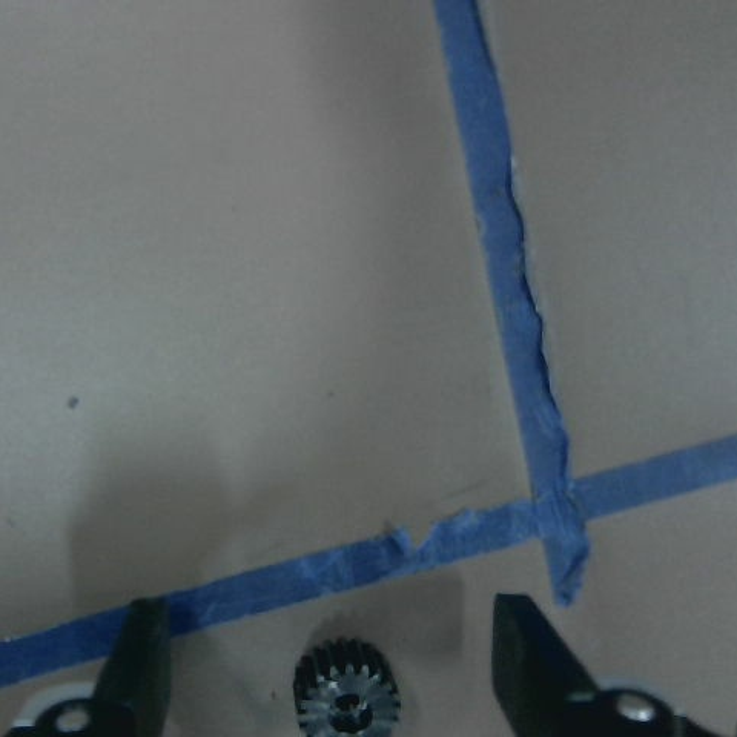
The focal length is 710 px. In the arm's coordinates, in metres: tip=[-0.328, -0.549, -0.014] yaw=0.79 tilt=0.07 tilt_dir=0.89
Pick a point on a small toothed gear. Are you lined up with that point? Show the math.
Small toothed gear: pixel (346, 690)
Going straight down, the gripper lands at: (328, 626)
Error right in the image ≈ 0.001 m
Error up in the image ≈ -0.007 m
Image right, in the arm's axes = (cos(yaw), sin(yaw)) = (cos(0.79), sin(0.79)) = (0.704, 0.710)
Image up, in the arm's axes = (-sin(yaw), cos(yaw)) = (-0.710, 0.704)
Move = error right × image right + error up × image up = 0.001 × (0.704, 0.710) + (-0.007) × (-0.710, 0.704) = (0.006, -0.004) m
Goal = tip + move = (-0.328, -0.549) + (0.006, -0.004) = (-0.322, -0.553) m
Length of the move = √(0.006² + (-0.004)²) = 0.007 m
Lined up (within 0.02 m)? 0.007 < 0.02, so yes
